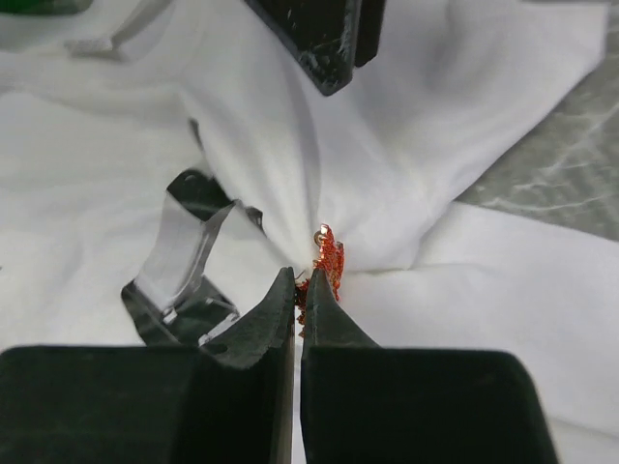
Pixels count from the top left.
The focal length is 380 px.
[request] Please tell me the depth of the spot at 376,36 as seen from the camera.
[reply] 6.7 in
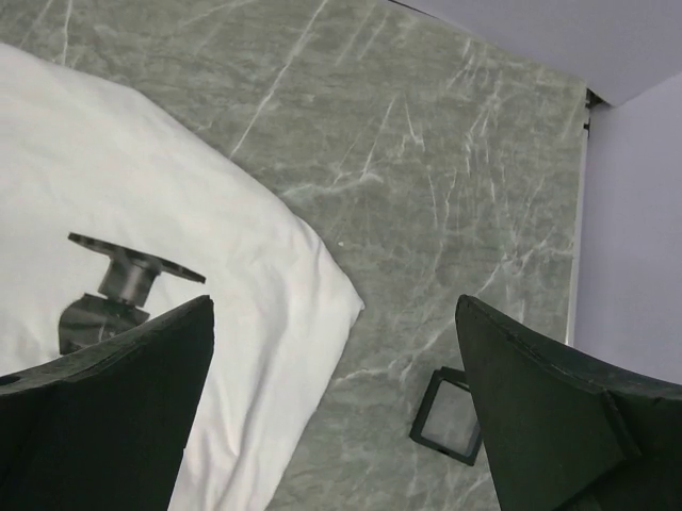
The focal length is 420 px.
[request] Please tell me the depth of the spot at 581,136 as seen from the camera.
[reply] 19.7 in
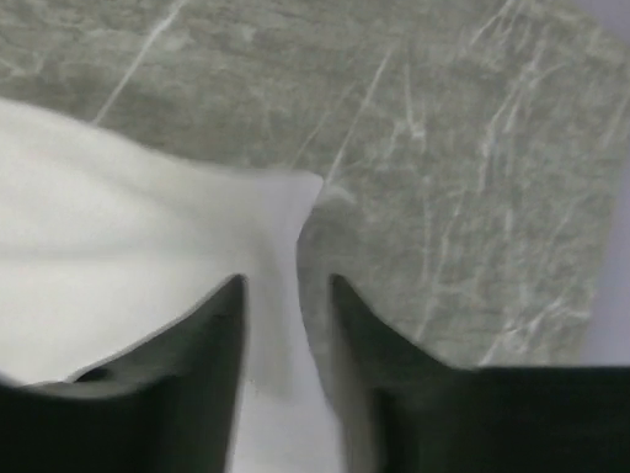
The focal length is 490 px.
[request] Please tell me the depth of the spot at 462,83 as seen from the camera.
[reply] 12.5 in
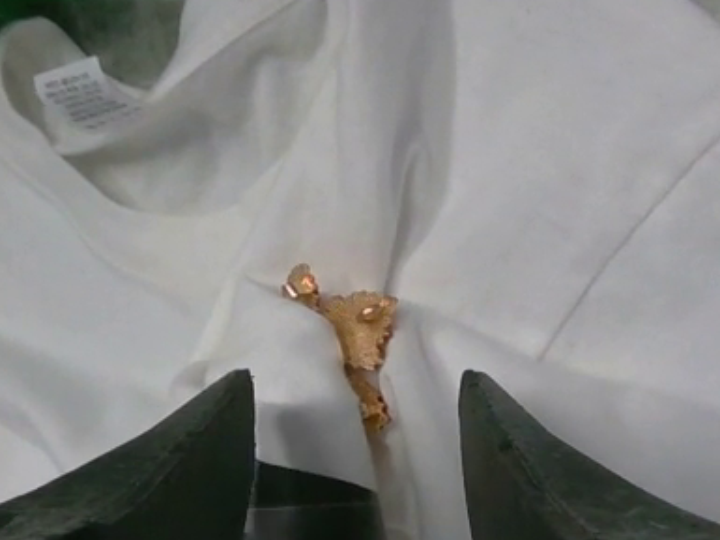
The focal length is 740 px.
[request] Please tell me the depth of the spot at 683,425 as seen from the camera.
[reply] 6.4 in
